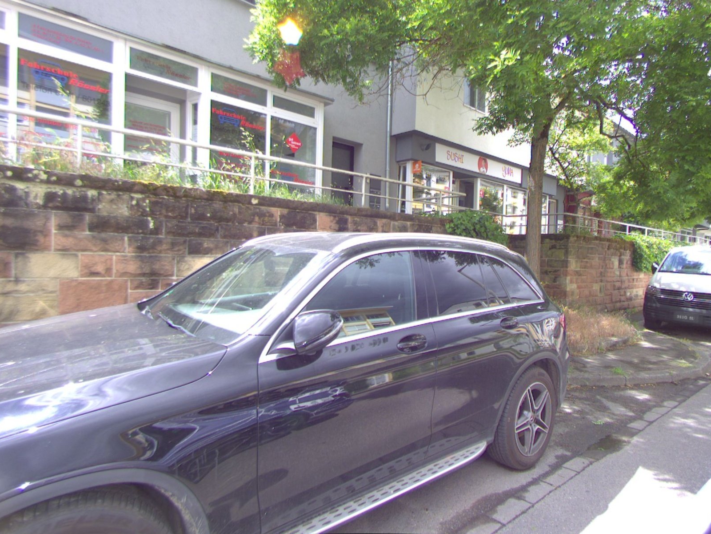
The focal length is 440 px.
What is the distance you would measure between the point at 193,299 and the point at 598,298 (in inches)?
390

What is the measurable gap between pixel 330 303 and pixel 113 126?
2.43 m

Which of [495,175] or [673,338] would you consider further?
[495,175]

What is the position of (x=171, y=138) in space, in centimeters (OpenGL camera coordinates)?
(-174, 117, -420)

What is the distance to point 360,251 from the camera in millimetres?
2351

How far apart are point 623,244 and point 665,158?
246 inches

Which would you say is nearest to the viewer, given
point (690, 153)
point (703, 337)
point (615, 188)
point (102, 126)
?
point (102, 126)

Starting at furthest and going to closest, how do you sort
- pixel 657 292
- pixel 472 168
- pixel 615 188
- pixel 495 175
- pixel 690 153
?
pixel 495 175 → pixel 472 168 → pixel 615 188 → pixel 657 292 → pixel 690 153

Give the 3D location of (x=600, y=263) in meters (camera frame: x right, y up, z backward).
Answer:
(5.77, 0.07, -10.21)

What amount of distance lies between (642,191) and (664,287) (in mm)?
5075

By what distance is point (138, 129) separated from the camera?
4.01m

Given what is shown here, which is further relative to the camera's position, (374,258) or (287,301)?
(287,301)

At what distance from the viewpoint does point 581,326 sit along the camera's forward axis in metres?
6.61

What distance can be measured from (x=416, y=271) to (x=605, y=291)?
31.6 ft

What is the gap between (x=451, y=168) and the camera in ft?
42.5

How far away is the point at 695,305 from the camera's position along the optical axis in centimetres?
882

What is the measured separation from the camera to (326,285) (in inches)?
85.3

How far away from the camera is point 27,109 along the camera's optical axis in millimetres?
3528

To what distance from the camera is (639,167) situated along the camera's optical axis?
29.2ft

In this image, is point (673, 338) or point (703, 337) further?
point (703, 337)

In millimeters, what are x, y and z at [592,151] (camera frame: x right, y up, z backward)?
(6361, 2965, -11627)

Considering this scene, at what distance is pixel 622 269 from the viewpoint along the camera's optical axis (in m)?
11.1

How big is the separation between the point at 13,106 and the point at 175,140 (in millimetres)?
1213
